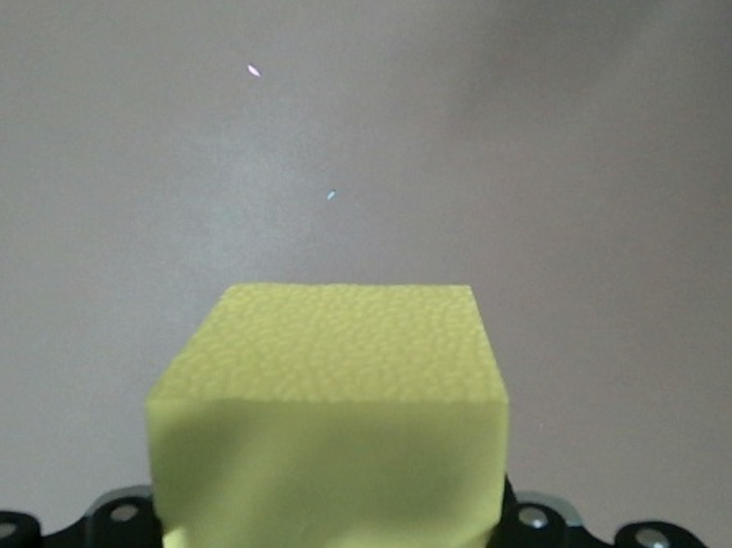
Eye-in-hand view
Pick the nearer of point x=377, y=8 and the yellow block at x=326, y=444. The yellow block at x=326, y=444 sits closer.
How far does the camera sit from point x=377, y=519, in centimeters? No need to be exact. About 11 centimeters from the camera.
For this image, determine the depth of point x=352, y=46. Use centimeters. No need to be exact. Its depth is about 38 centimeters.
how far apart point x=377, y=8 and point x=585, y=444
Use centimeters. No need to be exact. About 34 centimeters, straight-line.
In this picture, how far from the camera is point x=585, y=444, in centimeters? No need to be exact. It's roughly 47 centimeters from the lens.
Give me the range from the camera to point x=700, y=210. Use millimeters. It's roughly 399 millimeters from the lens.
